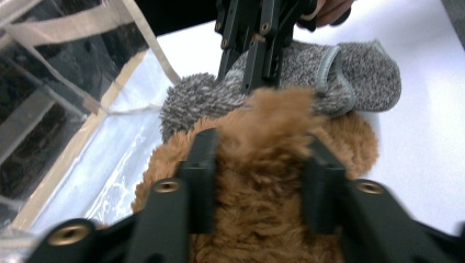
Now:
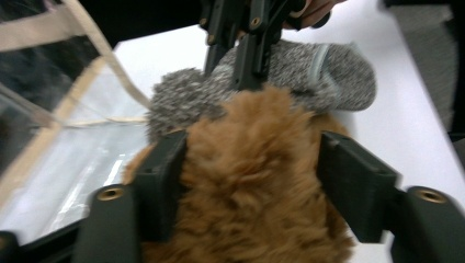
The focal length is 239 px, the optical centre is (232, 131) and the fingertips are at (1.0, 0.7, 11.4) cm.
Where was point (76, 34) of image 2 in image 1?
[124, 22]
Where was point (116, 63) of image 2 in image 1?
[158, 47]
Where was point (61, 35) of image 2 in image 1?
[112, 25]
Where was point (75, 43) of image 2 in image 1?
[123, 31]
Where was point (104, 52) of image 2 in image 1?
[148, 37]
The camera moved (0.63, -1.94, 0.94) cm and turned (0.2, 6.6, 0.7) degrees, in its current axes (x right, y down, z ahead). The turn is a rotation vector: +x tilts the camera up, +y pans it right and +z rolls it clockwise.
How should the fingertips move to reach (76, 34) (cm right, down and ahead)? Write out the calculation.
Match in image 1: (124, 22)
Lens distortion: small
Without the rotation = (124, 22) rotated by (-0.2, -6.6, -0.7) degrees = (88, 18)
Shift in y = 18 - 34 = -16 px
Pixels from centre = 18 - 131 = -113 px
Depth = (focal length * move down - pixels from centre * move ahead) / shift = (239 * (-1.94) - (-113) * 0.94) / (-16) = (-463.66 - (-106.22)) / (-16) = -357.44 / (-16) = 22.3 cm
Right of the camera: about -14.7 cm
Down from the camera: about -9.2 cm
Offset = (right, down, depth) - fingertips = (-14.7, -9.2, 22.3) - (1.0, 0.7, 11.4) = (-15.7, -9.9, 10.9) cm
Between the fingers? no
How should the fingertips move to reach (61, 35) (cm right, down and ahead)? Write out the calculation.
Match in image 1: (112, 25)
Lens distortion: small
Without the rotation = (112, 25) rotated by (-0.2, -6.6, -0.7) degrees = (74, 20)
Shift in y = 20 - 35 = -15 px
Pixels from centre = 20 - 131 = -111 px
Depth = (focal length * move down - pixels from centre * move ahead) / shift = (239 * (-1.94) - (-111) * 0.94) / (-15) = (-463.66 - (-104.34)) / (-15) = -359.32 / (-15) = 24.0 cm
Right of the camera: about -17.4 cm
Down from the camera: about -9.8 cm
Offset = (right, down, depth) - fingertips = (-17.4, -9.8, 24.0) - (1.0, 0.7, 11.4) = (-18.4, -10.5, 12.6) cm
Between the fingers? no
